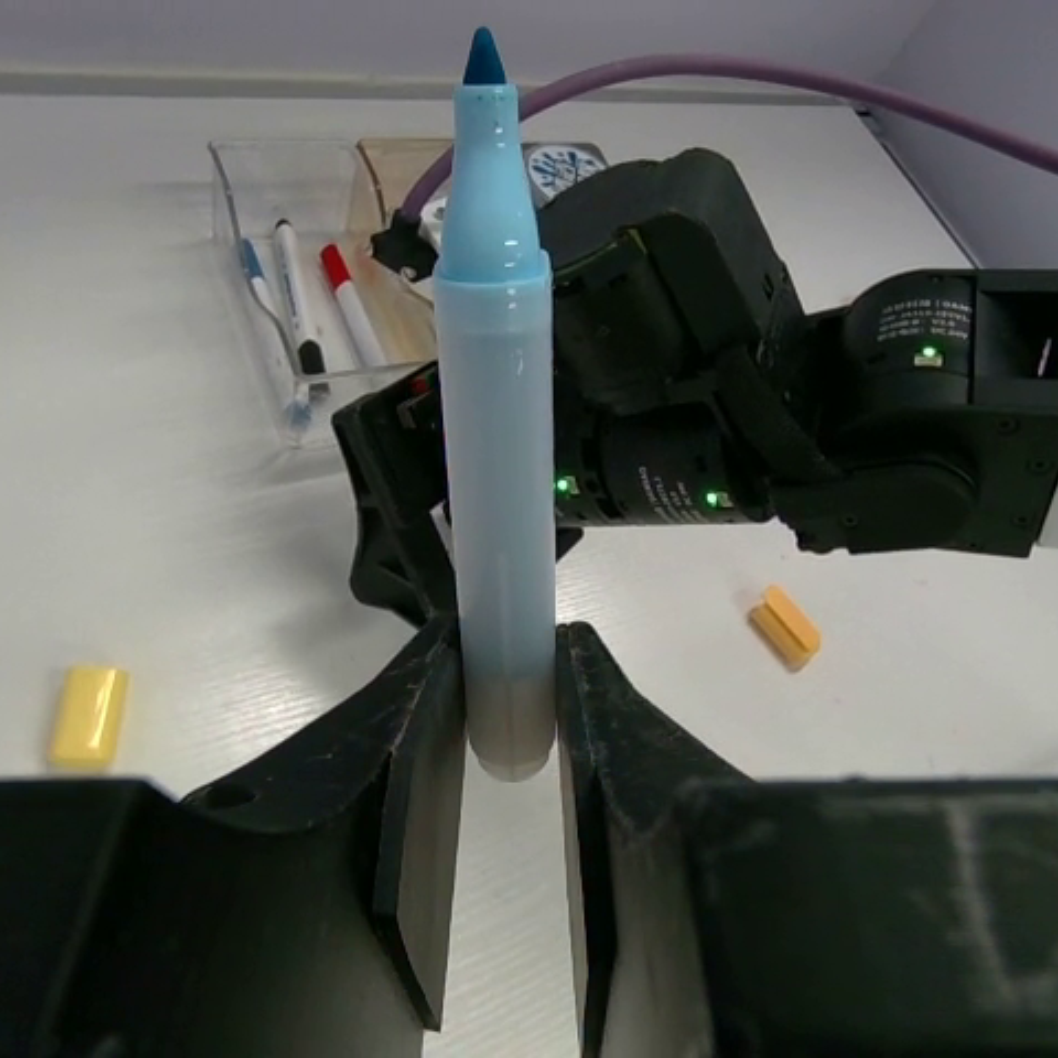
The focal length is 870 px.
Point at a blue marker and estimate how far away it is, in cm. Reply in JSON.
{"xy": [492, 270], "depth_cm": 10.3}
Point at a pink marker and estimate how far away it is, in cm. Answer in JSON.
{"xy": [366, 340], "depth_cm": 48.9}
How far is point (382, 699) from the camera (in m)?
0.10
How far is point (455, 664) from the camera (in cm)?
11.8
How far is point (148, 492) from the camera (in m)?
0.41
